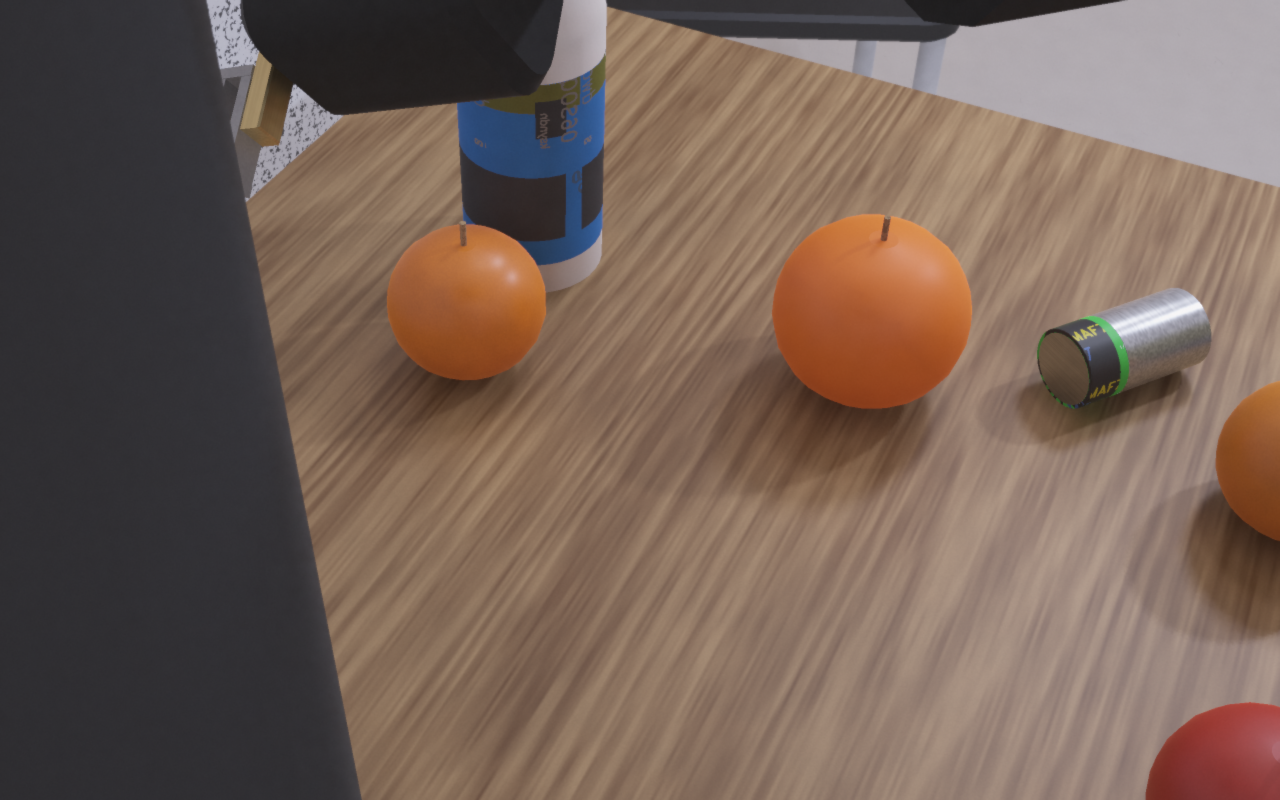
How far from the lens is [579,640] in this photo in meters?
0.54

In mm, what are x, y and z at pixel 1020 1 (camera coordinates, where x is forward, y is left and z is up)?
(294, -71, 74)

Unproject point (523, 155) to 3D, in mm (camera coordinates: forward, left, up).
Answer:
(622, 46, 97)

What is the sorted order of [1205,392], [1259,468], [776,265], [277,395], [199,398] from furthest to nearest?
[776,265] > [1205,392] > [1259,468] > [277,395] > [199,398]

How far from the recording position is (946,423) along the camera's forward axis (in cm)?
62.0

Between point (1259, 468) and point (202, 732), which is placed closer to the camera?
point (202, 732)

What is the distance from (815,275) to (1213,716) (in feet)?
0.70

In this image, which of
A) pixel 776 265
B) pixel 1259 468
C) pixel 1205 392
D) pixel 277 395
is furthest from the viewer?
pixel 776 265

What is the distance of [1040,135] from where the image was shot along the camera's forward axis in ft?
2.53

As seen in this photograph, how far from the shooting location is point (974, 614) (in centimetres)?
55.0

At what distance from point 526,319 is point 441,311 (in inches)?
1.32

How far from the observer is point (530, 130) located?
0.61 metres

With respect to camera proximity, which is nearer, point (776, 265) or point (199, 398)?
point (199, 398)

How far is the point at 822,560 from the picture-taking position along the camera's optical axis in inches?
22.28

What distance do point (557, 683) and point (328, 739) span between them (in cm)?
31.6

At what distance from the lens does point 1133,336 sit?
61.4cm

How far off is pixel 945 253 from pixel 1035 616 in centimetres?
14.0

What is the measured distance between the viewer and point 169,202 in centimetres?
16.4

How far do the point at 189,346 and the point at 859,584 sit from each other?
1.359 ft

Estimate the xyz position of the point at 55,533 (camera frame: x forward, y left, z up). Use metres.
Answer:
(0.164, 0.061, -0.014)

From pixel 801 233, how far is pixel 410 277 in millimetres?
196

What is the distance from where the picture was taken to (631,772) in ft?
1.64
